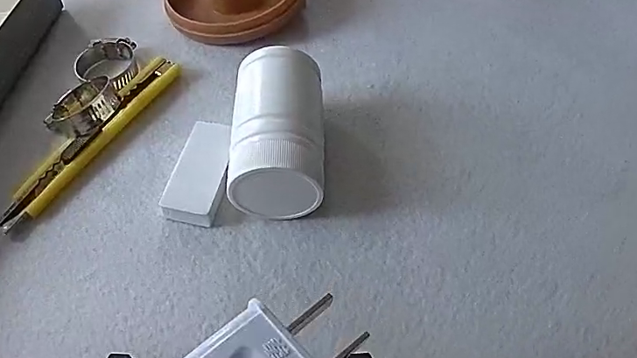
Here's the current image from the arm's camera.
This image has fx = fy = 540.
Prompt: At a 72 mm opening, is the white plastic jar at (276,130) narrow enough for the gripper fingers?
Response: Yes

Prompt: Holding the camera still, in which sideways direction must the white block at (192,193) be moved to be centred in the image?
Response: Right

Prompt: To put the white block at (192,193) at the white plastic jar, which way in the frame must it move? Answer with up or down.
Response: Up

